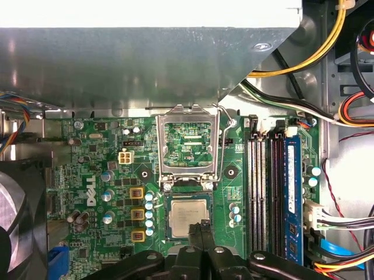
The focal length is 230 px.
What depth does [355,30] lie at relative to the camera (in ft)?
0.616

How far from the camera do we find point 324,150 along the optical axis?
0.216 m

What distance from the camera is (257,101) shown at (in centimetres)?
21.4

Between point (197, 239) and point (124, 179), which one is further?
point (124, 179)

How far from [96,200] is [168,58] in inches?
6.28

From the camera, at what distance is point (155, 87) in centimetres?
13.0

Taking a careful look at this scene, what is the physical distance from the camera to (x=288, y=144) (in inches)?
7.48

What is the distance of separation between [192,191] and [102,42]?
155 millimetres

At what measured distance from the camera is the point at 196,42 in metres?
0.070

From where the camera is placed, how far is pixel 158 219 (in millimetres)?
202

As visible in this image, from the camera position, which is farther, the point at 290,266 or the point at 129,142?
the point at 129,142

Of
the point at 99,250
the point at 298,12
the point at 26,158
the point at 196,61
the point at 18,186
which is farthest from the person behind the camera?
the point at 99,250

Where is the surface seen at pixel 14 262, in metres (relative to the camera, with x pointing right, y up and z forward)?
(-0.103, -0.071, 0.136)

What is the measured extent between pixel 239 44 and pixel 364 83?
0.401 ft

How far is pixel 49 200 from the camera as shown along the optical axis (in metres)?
0.194

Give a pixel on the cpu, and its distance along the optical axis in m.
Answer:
[188, 217], 0.198 m

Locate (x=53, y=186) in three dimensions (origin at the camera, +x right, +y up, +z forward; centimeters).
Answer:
(-11.5, -3.8, 19.8)

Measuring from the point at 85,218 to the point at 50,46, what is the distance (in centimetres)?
16.2

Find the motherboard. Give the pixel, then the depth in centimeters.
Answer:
(88, 151), 20.0 centimeters
